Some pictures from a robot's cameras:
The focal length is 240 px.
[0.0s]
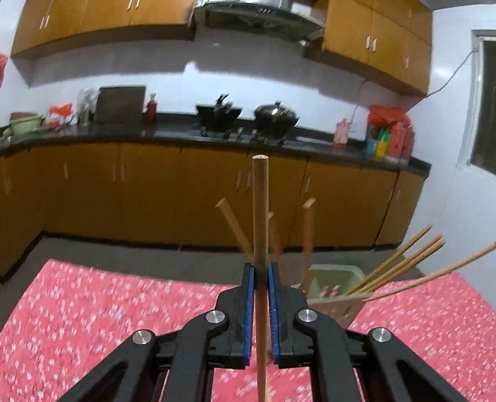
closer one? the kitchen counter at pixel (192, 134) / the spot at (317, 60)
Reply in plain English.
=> The kitchen counter at pixel (192, 134) is the nearer one.
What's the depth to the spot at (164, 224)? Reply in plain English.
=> Roughly 4.7 ft.
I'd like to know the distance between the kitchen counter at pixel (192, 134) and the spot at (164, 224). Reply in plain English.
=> My estimate is 1.9 ft.
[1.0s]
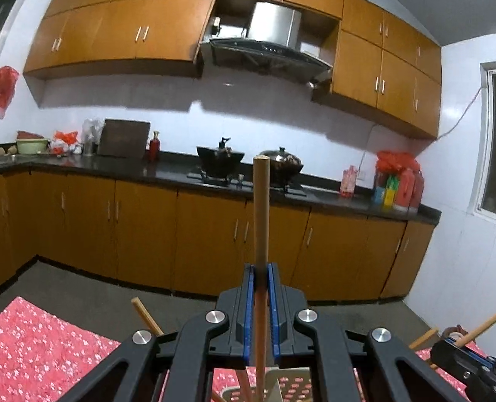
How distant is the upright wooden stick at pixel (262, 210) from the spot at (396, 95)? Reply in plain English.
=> ~6.3 ft
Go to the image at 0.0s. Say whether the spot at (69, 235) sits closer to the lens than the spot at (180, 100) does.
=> Yes
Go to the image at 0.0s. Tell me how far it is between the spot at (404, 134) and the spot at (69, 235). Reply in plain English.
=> About 9.0 ft apart.
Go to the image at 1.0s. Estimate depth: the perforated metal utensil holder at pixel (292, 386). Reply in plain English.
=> Close to 0.7 ft.
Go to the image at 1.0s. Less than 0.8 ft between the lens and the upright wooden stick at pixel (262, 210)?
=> Yes
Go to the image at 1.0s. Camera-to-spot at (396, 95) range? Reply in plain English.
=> Its depth is about 4.7 ft.
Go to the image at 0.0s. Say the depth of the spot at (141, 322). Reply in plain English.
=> Roughly 1.1 ft from the viewpoint.
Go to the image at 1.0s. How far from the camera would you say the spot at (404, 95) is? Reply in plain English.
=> Its depth is about 4.7 ft.
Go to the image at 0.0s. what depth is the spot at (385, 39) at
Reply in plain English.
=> Its depth is about 4.3 ft.
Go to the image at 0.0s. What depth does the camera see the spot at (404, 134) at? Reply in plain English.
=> Estimated at 5.4 ft.
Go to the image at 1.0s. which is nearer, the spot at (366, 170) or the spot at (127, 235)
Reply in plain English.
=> The spot at (127, 235) is nearer the lens.
